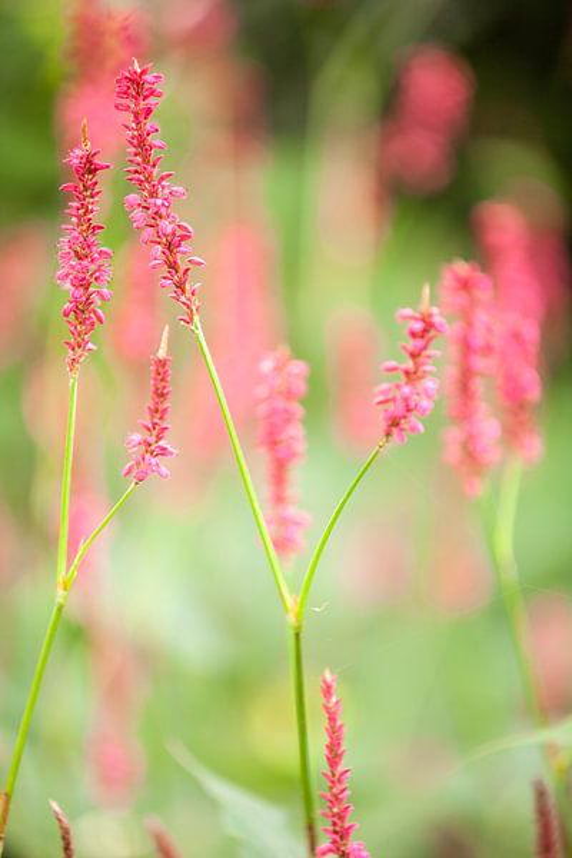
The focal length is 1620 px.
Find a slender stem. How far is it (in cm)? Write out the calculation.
Position in the image: (245, 474)
Endpoints: (196, 322), (288, 614)
Span in pixels = sqrt((288 - 196)^2 + (614 - 322)^2) = 306 px
Physical span: about 9.0 cm
Distance = focal length * physical span / span in pixels = 1620 * 9.0 / 306 = 47.6 cm
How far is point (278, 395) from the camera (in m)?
0.54
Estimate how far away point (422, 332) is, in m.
0.47
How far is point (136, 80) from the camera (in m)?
0.46
